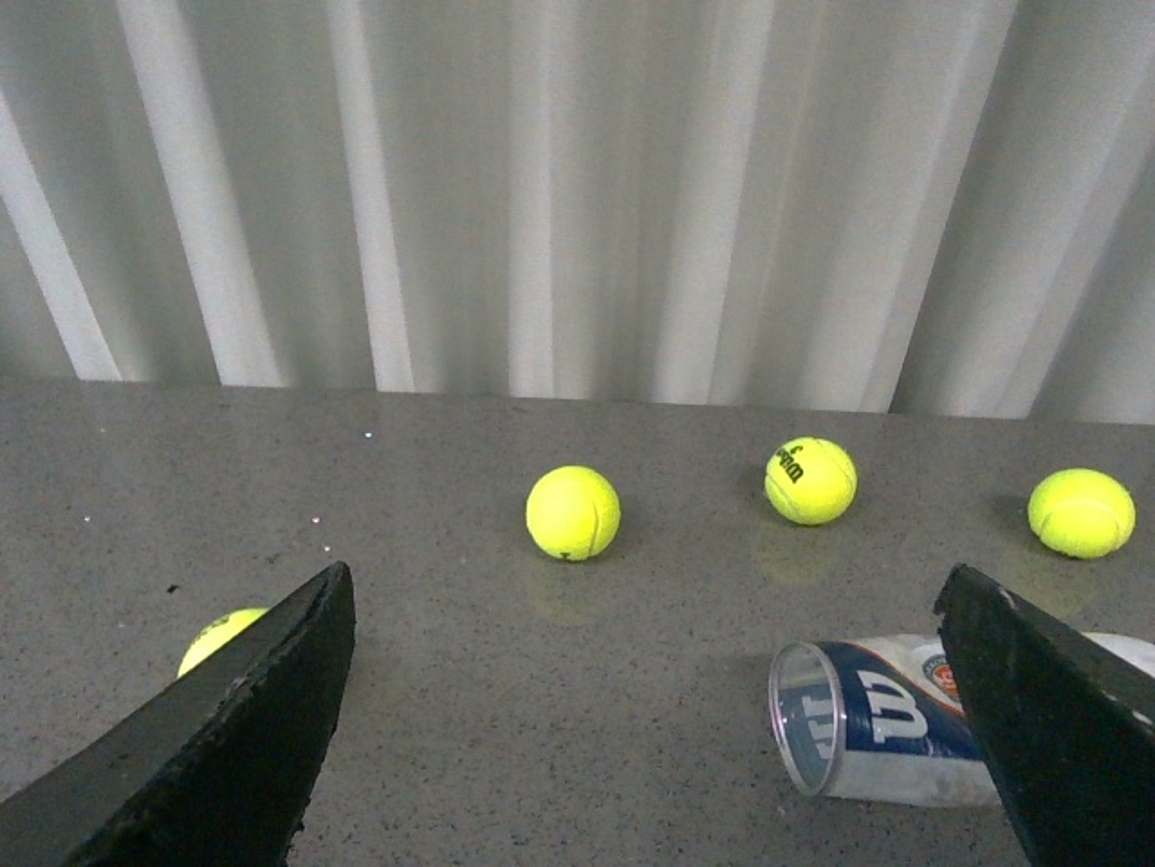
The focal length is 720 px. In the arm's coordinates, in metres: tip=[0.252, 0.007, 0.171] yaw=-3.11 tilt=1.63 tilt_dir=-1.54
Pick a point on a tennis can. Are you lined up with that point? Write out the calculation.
Tennis can: pixel (874, 717)
Where the gripper would land if it went straight down: below the picture
Gap right in the picture ≈ 0.122 m
Gap up in the picture ≈ 0.140 m
Picture right, in the arm's axes = (cos(yaw), sin(yaw)) = (cos(-3.11), sin(-3.11)) = (-1.000, -0.032)
Picture up, in the arm's axes = (-sin(yaw), cos(yaw)) = (0.032, -1.000)
Move = gap right × picture right + gap up × picture up = 0.122 × (-1.000, -0.032) + 0.140 × (0.032, -1.000) = (-0.118, -0.144) m
New position = tip + move = (0.252, 0.007) + (-0.118, -0.144) = (0.134, -0.137) m
Distance to move = √((-0.118)² + (-0.144)²) = 0.186 m
Lined up (within 0.02 m)? 0.186 ≥ 0.02, so no
